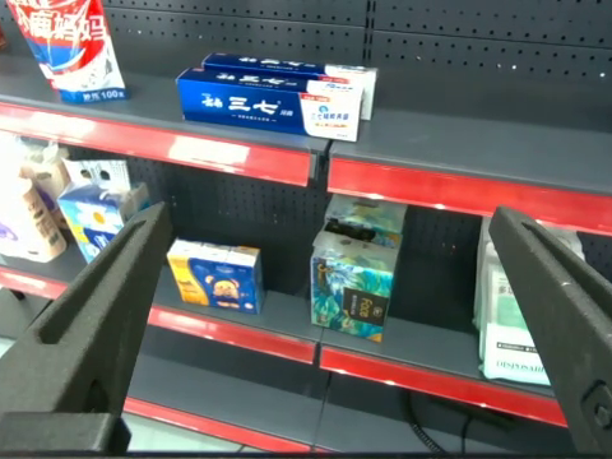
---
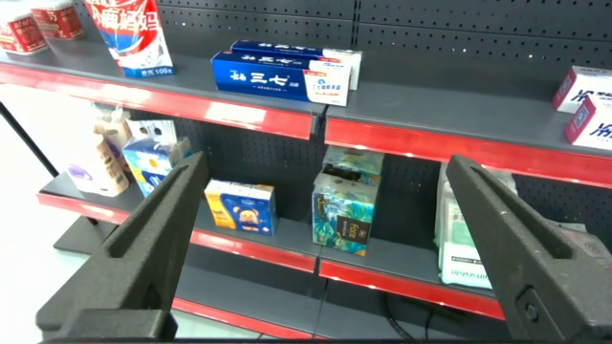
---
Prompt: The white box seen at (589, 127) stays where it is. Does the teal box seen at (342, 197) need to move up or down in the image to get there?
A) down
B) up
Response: B

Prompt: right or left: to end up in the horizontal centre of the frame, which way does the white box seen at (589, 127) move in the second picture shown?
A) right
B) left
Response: B

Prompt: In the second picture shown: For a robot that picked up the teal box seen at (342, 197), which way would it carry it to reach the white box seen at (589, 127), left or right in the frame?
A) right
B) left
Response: A

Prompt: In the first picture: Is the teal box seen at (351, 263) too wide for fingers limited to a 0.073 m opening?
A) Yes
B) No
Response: A

